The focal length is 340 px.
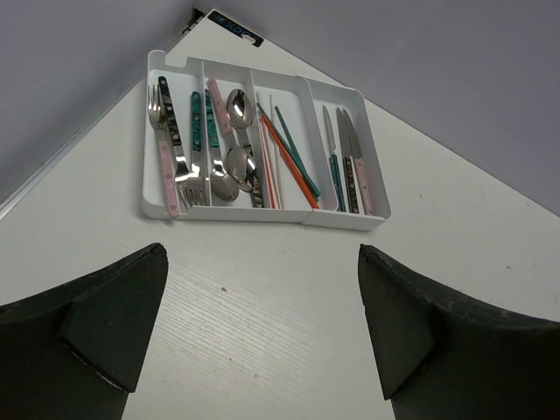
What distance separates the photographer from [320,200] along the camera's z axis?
0.524 meters

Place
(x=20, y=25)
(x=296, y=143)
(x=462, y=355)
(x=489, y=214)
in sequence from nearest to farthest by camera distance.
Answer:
(x=462, y=355) < (x=20, y=25) < (x=296, y=143) < (x=489, y=214)

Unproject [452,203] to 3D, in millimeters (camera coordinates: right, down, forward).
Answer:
(339, -19, 644)

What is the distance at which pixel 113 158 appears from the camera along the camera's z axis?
0.444m

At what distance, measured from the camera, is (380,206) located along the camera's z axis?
1.764 ft

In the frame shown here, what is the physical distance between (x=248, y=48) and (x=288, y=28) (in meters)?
0.084

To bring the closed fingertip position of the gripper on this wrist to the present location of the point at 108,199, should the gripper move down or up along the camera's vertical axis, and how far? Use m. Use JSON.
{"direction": "up", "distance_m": 0.033}

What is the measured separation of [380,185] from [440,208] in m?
0.161

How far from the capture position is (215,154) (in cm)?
49.1

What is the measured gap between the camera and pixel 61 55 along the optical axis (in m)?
0.385

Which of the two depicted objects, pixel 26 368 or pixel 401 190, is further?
pixel 401 190

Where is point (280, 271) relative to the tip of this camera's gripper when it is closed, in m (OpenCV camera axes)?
(0.015, 0.060, 0.305)

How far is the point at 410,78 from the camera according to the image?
0.639m

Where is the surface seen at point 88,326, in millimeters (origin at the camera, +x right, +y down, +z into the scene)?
(-48, 29, 88)

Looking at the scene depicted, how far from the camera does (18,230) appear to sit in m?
0.367

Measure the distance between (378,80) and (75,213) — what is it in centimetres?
57.1

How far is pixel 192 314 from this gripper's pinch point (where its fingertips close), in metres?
0.275

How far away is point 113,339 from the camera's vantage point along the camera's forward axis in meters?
0.101

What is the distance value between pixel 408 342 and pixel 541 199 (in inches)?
33.51

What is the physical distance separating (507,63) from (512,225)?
31.0cm

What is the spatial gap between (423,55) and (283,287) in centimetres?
47.5

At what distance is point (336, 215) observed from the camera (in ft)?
1.584

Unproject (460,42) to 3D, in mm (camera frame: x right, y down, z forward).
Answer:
(311, -284, 564)

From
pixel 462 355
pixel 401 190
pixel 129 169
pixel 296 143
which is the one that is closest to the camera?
pixel 462 355

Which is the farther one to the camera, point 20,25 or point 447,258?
point 447,258

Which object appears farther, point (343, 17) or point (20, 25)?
point (343, 17)

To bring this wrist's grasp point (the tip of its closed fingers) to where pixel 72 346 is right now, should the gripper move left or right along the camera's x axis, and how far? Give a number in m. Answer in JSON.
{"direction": "left", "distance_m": 0.043}
